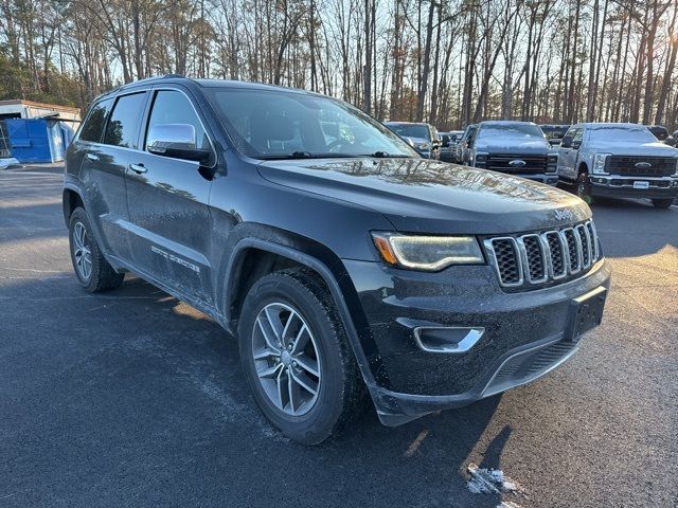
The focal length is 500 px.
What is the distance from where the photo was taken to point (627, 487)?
2.27 meters

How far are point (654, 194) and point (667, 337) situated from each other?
8407 mm

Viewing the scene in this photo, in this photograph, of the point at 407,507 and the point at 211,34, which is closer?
the point at 407,507

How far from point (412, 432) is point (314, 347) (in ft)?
2.53

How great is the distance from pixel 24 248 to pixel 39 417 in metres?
5.07

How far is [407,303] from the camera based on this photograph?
2.02 metres

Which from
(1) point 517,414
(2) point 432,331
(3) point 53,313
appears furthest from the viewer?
(3) point 53,313

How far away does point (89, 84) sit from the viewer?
172 ft

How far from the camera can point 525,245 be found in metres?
2.21

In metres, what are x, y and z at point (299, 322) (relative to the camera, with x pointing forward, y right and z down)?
(2.48, -0.20, 0.34)

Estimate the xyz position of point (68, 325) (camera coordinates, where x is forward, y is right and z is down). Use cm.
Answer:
(417, -224, 59)

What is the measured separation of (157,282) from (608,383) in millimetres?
3165

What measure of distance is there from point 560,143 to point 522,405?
43.7 feet

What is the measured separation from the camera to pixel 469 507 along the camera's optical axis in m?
2.14

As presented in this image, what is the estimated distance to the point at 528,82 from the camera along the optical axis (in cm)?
3850

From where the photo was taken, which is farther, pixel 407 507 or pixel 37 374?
pixel 37 374

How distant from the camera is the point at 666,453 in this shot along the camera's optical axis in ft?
8.26

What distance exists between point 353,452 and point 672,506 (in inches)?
55.3

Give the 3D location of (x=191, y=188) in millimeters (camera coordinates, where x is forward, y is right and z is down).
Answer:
(3066, -900, -397)

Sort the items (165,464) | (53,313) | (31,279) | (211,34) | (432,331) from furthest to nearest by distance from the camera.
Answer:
1. (211,34)
2. (31,279)
3. (53,313)
4. (165,464)
5. (432,331)

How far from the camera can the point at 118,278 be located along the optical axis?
4938 millimetres

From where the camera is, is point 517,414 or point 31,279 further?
point 31,279

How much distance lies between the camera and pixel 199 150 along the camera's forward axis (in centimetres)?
292
